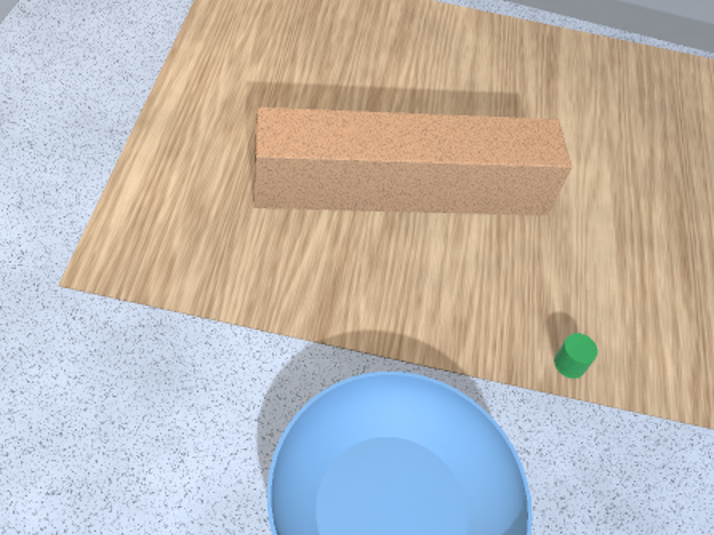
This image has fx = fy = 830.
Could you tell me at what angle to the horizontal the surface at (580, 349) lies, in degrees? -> 1
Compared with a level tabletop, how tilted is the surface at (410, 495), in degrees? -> 0
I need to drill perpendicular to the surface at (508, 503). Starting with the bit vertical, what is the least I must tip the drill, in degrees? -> 50
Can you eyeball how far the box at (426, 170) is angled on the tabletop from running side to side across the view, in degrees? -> 4
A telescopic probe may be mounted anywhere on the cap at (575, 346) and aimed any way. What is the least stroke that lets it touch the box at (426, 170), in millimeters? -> 89
